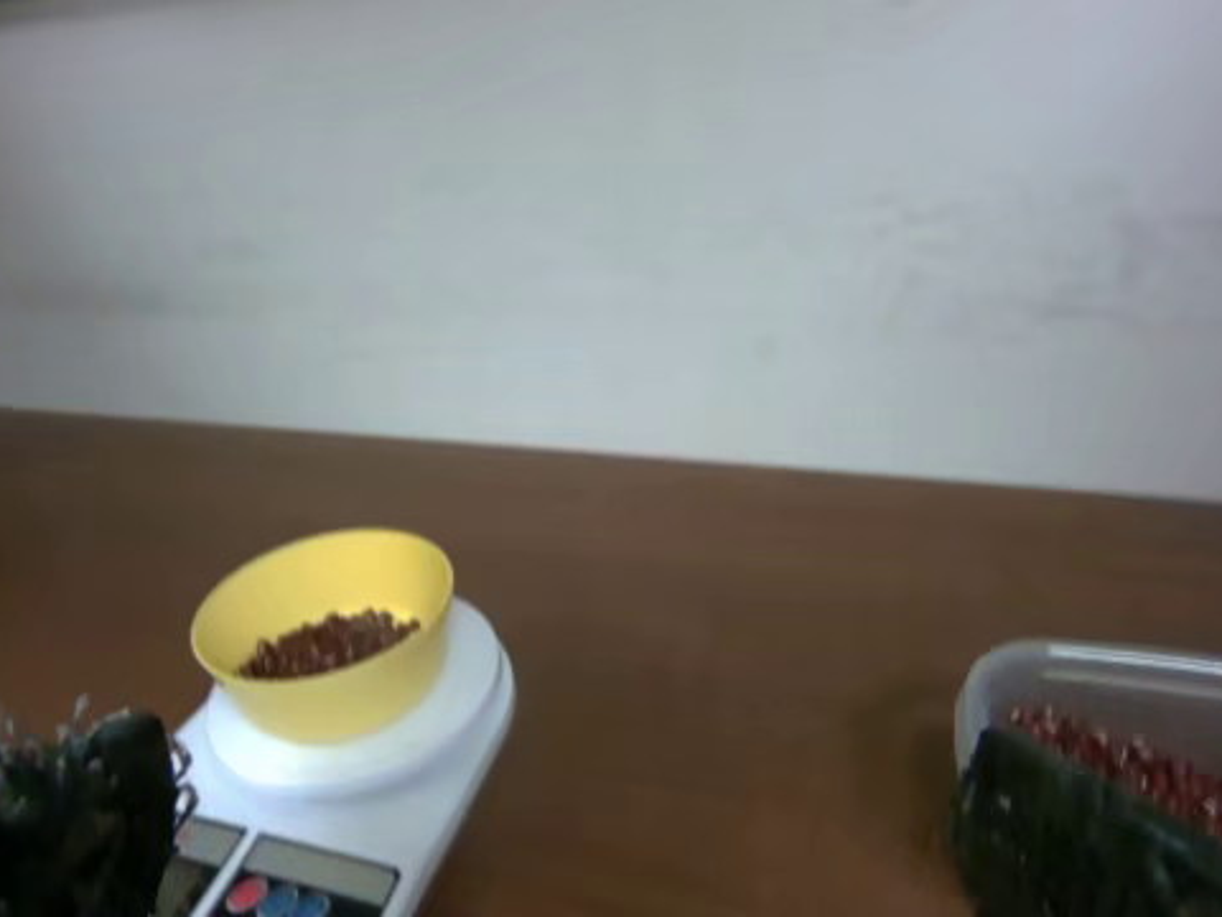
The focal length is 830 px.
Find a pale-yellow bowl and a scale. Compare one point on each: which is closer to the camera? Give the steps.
Pale-yellow bowl: pixel (342, 571), depth ≈ 43.4 cm
Scale: pixel (314, 839), depth ≈ 33.6 cm
Compare the depths: 33.6 < 43.4
Closer: scale
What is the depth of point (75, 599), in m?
0.55
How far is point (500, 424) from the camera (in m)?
0.72
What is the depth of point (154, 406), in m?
0.84
